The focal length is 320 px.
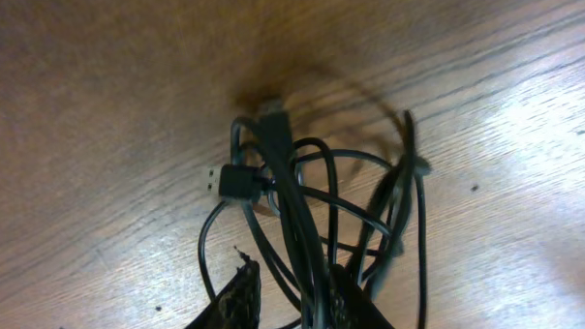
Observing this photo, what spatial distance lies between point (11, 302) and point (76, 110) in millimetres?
148

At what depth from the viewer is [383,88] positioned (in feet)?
0.508

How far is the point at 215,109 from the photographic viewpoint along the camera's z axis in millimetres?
156

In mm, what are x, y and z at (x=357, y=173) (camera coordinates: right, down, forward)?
(37, 5, 176)

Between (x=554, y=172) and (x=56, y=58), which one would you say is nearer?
(x=56, y=58)

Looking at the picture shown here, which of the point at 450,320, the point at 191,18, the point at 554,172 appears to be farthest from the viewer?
the point at 450,320

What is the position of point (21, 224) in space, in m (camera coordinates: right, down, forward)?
(-0.153, 0.034, 0.179)

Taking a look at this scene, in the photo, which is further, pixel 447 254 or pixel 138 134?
pixel 447 254

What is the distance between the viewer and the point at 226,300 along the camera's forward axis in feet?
0.225

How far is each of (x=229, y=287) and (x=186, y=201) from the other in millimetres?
112

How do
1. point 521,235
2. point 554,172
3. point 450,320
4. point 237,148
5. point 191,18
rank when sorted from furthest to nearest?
point 450,320
point 521,235
point 554,172
point 237,148
point 191,18

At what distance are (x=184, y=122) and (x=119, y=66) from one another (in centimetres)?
3.7

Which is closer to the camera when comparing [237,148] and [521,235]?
[237,148]

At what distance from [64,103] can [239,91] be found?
8.3cm

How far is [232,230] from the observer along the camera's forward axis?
189mm

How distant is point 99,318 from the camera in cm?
21.6

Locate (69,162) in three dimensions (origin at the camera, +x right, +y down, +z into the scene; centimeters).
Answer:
(-11.5, -0.1, 16.4)

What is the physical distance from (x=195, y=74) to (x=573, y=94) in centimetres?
19.4

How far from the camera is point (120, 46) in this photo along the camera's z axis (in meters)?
0.141

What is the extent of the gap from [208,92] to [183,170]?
4.6 cm

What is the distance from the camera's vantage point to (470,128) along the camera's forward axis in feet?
0.547

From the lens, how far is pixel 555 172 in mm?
182

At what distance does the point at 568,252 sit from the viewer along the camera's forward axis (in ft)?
0.697
